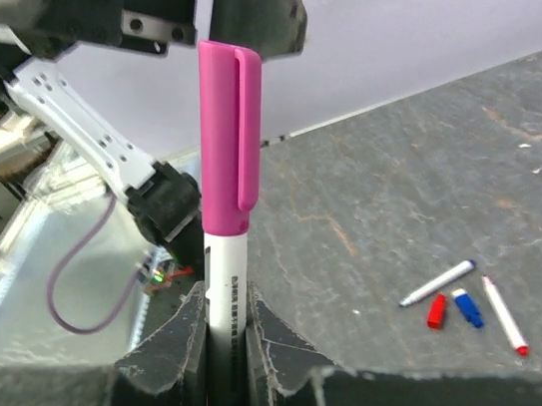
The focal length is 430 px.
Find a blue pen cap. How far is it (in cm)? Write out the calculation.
Pixel: (468, 308)
Opposite edges: (456, 290), (480, 327)
Size in the image = √((480 - 456)² + (327 - 290)²) = 44 px
Real size ≈ 3.9 cm
Distance from the camera = focal length × real size / size in the image = 430 × 3.9 / 44 = 38.1 cm
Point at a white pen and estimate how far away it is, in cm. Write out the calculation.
Pixel: (465, 266)
Opposite edges: (399, 305), (473, 262)
Size in the image = √((473 - 399)² + (305 - 262)²) = 86 px
Real size ≈ 8.4 cm
Distance from the camera = focal length × real size / size in the image = 430 × 8.4 / 86 = 42.0 cm
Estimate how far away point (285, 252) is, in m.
0.56
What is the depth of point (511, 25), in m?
0.65
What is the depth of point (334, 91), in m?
0.75
